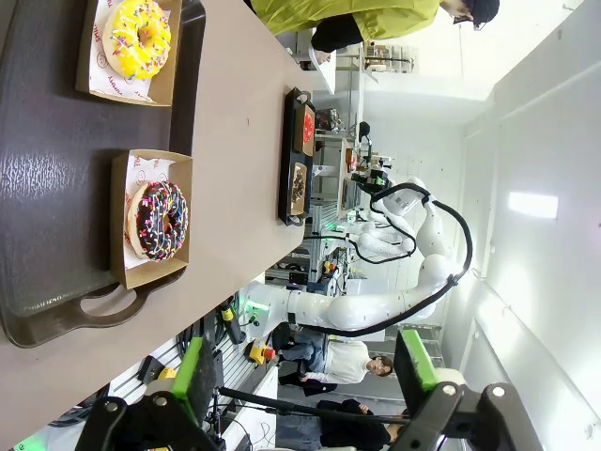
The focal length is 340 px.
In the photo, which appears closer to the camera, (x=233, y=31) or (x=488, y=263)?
(x=233, y=31)

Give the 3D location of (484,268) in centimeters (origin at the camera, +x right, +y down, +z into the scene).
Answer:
(241.8, 50.2, 401.7)

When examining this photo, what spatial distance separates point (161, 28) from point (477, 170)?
4.874m

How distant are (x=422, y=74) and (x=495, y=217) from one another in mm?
2050

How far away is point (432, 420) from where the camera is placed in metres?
0.077

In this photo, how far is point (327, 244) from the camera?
282.4cm

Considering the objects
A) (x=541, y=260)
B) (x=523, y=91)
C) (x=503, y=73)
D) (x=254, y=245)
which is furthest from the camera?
(x=503, y=73)

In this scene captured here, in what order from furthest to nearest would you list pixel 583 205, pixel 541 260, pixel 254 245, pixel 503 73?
pixel 503 73 → pixel 541 260 → pixel 583 205 → pixel 254 245

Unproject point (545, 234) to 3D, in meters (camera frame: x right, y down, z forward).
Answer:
(2.215, 0.039, 2.523)

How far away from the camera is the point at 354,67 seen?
3.700 m

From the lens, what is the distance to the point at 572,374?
173.0 cm

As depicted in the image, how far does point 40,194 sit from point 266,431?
4.475 ft

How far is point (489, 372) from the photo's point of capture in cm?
331.8

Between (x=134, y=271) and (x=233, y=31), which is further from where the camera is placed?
(x=233, y=31)

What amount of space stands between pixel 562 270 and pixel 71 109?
10.017ft

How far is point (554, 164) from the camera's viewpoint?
93.38 inches

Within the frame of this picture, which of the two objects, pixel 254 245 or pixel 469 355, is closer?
pixel 254 245

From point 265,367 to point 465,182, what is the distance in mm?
4559

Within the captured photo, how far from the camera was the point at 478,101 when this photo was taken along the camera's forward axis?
389.0cm

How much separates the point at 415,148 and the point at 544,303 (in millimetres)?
3044

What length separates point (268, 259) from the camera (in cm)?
87.5

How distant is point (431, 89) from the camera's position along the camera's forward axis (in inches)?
154.96

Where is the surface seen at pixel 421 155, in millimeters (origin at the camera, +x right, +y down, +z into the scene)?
(1805, -1114, 4791)
